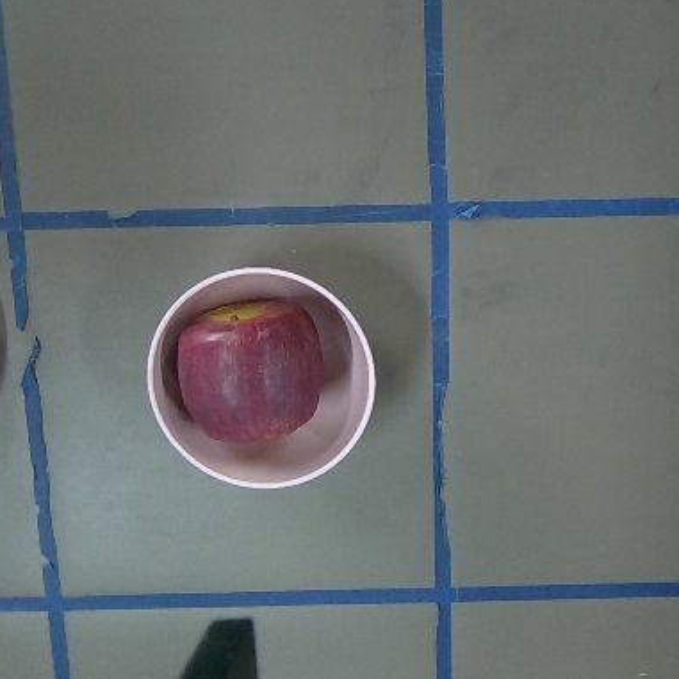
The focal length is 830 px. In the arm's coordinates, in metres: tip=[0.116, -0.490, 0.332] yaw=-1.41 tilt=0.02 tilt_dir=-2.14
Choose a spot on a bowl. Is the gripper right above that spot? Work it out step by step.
Bowl: at (344, 425)
Going straight down, the gripper lands at: (457, 367)
Error right in the image ≈ -0.064 m
Error up in the image ≈ -0.026 m
Image right, in the arm's axes = (cos(yaw), sin(yaw)) = (cos(-1.41), sin(-1.41)) = (0.160, -0.987)
Image up, in the arm's axes = (-sin(yaw), cos(yaw)) = (0.987, 0.160)
Move = error right · image right + error up · image up = -0.064 · (0.160, -0.987) + (-0.026) · (0.987, 0.160) = (-0.036, 0.059) m
Target = tip + move = (0.116, -0.490) + (-0.036, 0.059) = (0.080, -0.431) m
Distance to move = √((-0.036)² + 0.059²) = 0.069 m
Lined up (within 0.02 m)? 0.069 ≥ 0.02, so no
